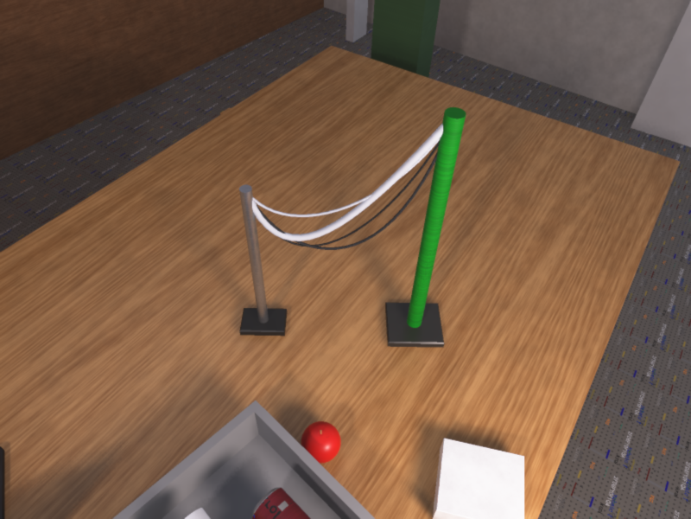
- Between the point at (393,295) and the point at (269,327), what's the distance in m?
- ~0.252 m
- What is the depth value of the point at (95,298) in m?
- ~1.026 m
- Next: depth of the point at (269,327) minus depth of the point at (523,470). Measure in m.
- ~0.195 m
- distance from camera to the point at (647,203) in m?
- ~1.268 m
- Now find how far the point at (523,470) is from the point at (647,203). Measure in m.
- ~0.802 m
- Which is closer: the point at (273,225), the point at (393,295)?
- The point at (273,225)
